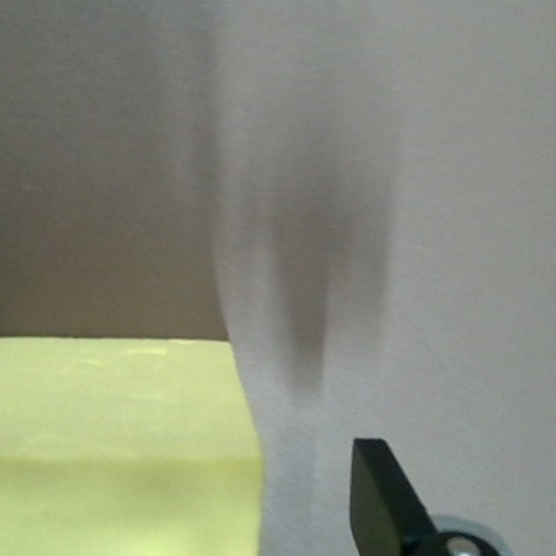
To aim the arm at the yellow block @ 87,471, jog it 0.8 centimeters to the left and 2.6 centimeters up.
